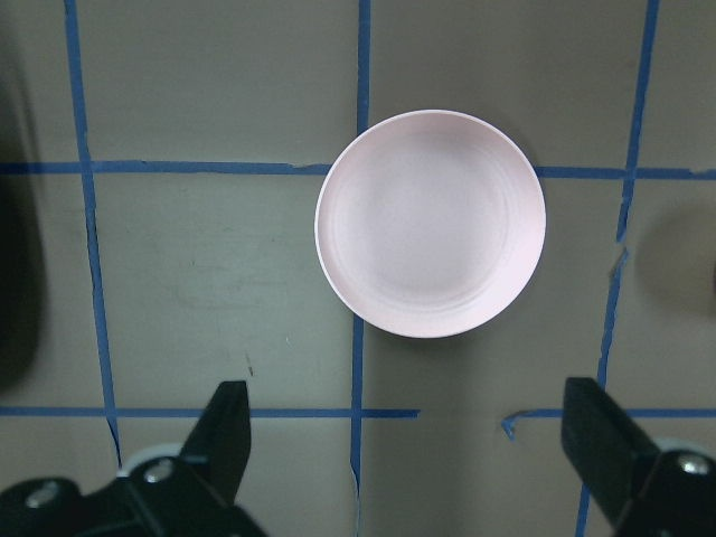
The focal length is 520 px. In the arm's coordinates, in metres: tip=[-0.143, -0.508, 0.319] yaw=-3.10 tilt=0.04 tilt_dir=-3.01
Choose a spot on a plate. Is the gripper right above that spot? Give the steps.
Plate: at (429, 229)
Going straight down, the gripper lands at: (373, 238)
Gap right in the picture ≈ 0.050 m
Gap up in the picture ≈ 0.007 m
Picture right, in the arm's axes = (cos(yaw), sin(yaw)) = (cos(-3.10), sin(-3.10)) = (-0.999, -0.042)
Picture up, in the arm's axes = (-sin(yaw), cos(yaw)) = (0.042, -0.999)
Move = gap right × picture right + gap up × picture up = 0.050 × (-0.999, -0.042) + 0.007 × (0.042, -0.999) = (-0.050, -0.009) m
New position = tip + move = (-0.143, -0.508) + (-0.050, -0.009) = (-0.193, -0.517) m
Length of the move = √((-0.050)² + (-0.009)²) = 0.051 m
Lined up (within 0.02 m)? 0.051 ≥ 0.02, so no
